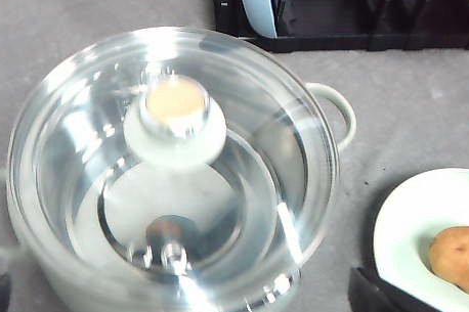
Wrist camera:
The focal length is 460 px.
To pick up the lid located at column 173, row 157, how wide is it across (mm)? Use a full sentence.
The width of the lid located at column 173, row 157 is 239 mm.
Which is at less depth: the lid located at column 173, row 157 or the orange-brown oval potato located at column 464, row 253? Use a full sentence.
Out of the lid located at column 173, row 157 and the orange-brown oval potato located at column 464, row 253, closest to the camera is the lid.
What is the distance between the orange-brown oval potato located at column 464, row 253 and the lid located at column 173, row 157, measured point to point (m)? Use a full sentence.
The Euclidean distance from the orange-brown oval potato located at column 464, row 253 to the lid located at column 173, row 157 measures 0.287 m.
